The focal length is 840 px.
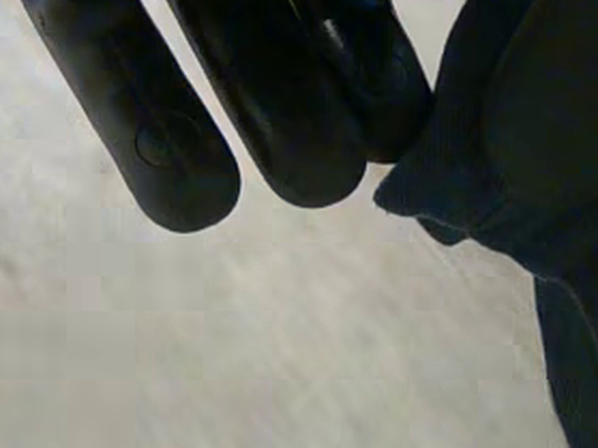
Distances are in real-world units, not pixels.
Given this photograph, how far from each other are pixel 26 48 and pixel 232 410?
1.147ft

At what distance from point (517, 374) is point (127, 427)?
0.896 ft

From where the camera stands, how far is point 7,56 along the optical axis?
0.722 metres

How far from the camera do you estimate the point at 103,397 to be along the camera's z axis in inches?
24.08

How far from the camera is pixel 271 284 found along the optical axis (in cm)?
62.6

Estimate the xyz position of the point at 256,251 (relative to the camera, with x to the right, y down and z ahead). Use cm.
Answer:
(-3.0, 2.1, 63.6)

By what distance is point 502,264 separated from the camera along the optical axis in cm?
60.9

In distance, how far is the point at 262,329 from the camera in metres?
0.615

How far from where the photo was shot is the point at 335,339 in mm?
604

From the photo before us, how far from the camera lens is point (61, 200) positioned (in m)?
0.670

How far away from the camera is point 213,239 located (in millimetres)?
644

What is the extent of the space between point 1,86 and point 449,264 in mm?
389

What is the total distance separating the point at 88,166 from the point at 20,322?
5.06 inches

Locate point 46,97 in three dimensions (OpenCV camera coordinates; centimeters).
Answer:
(-20.0, -10.2, 70.5)

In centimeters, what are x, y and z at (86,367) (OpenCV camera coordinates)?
(-14.8, 10.2, 62.1)

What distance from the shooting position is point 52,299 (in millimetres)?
642
